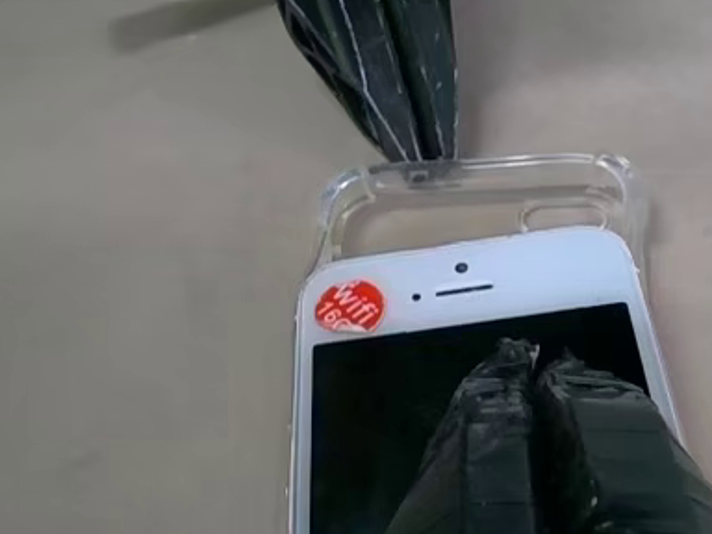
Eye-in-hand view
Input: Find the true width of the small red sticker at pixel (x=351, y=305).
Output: 1.2 centimeters
